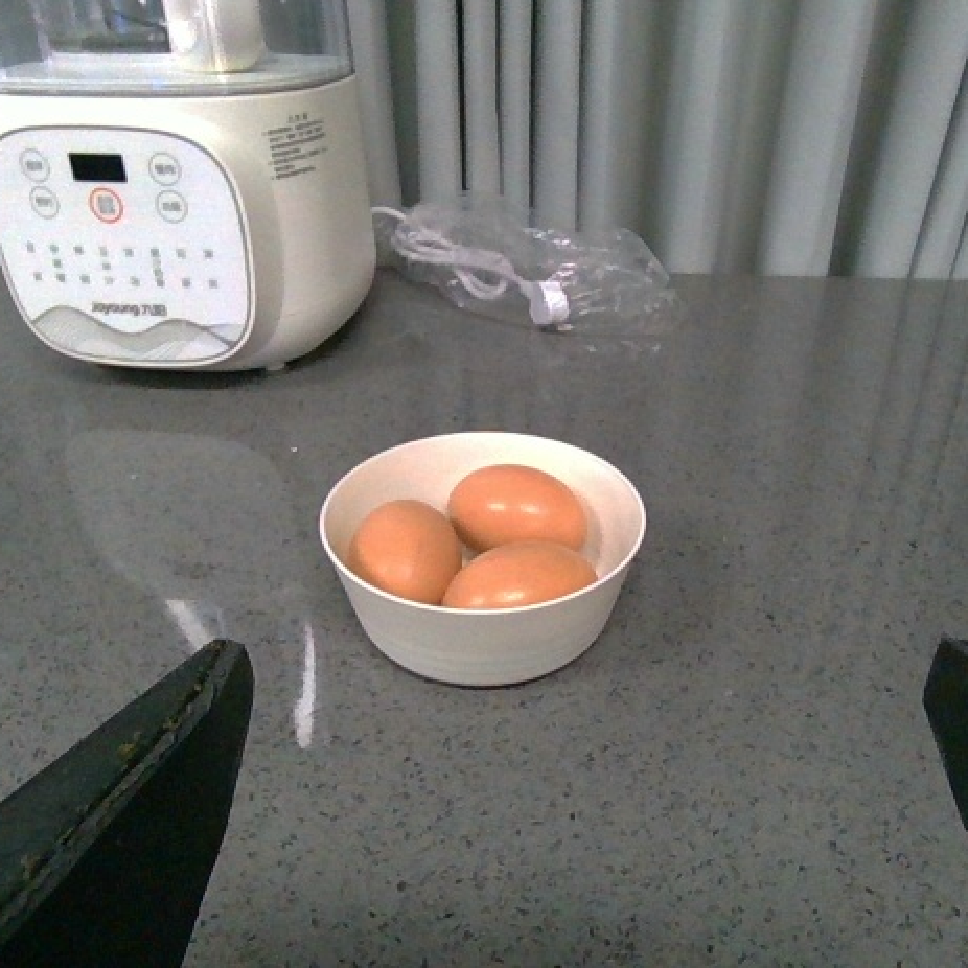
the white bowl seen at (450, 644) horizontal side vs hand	Left
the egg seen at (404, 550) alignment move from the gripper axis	Left: 4.4 centimetres, down: 9.9 centimetres
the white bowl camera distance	26.9 centimetres
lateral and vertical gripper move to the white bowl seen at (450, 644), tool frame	Left: 2.6 centimetres, down: 11.2 centimetres
